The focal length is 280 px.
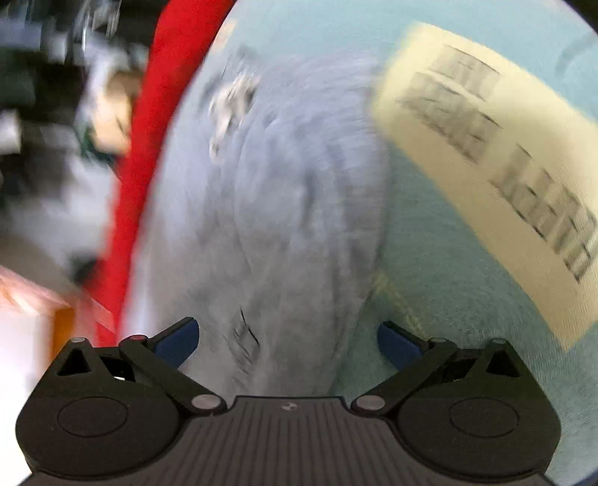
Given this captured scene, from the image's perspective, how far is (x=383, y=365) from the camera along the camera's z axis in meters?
0.140

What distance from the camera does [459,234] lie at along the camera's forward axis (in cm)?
11.3

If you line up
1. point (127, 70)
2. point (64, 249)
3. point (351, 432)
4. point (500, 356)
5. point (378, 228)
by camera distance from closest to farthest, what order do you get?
point (351, 432) → point (500, 356) → point (378, 228) → point (127, 70) → point (64, 249)

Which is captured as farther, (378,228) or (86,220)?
(86,220)

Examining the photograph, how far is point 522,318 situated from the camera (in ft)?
0.278

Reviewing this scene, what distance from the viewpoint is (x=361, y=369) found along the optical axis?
0.492ft

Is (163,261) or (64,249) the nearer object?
(163,261)

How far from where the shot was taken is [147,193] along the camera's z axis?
690 mm

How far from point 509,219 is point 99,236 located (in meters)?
3.087

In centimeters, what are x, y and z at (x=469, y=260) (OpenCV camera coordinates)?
(8.3, 0.2, 10.9)

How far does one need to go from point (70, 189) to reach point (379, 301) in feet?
10.156

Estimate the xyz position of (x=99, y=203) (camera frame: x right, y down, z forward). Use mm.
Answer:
(-1976, -545, 2365)

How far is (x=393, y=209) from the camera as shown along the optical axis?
0.142 m

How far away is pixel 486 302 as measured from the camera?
100mm

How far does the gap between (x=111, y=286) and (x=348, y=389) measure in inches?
43.15

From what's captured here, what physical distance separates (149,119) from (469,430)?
790mm

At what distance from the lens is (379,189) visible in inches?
5.83
